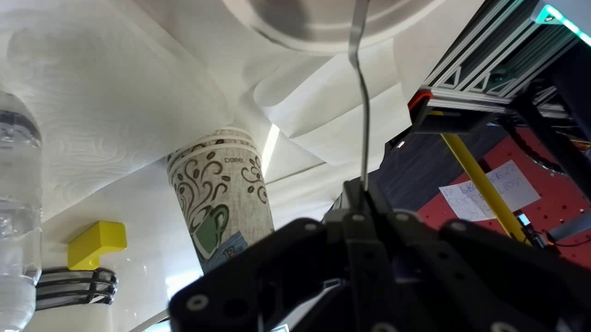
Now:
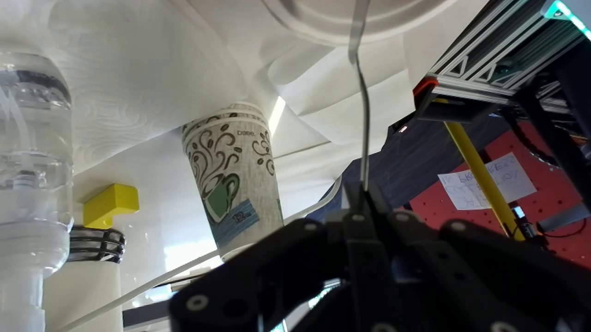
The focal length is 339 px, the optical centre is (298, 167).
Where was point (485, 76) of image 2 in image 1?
[479, 86]
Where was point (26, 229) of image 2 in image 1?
out of view
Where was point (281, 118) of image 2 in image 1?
[272, 141]
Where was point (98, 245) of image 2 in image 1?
[87, 287]
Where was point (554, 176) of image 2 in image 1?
[556, 181]
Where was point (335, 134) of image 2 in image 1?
[331, 154]
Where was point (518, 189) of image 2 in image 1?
[522, 197]
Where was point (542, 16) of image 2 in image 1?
[533, 22]
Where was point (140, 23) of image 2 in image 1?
[110, 50]
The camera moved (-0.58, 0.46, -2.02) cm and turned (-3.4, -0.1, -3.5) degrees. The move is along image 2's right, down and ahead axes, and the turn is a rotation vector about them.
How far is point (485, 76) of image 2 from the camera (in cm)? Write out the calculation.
In image 1: (479, 86)
Lens distortion: small
Without the rotation = (479, 86) rotated by (3.4, 0.1, 3.5) degrees = (488, 76)
Shift in x = 488 - 485 = 3 px, too small to triangulate
Estimated depth ≈ 54.0 cm
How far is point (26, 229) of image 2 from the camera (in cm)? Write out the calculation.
In image 1: out of view, so can't triangulate
Estimated depth ≈ 18.7 cm
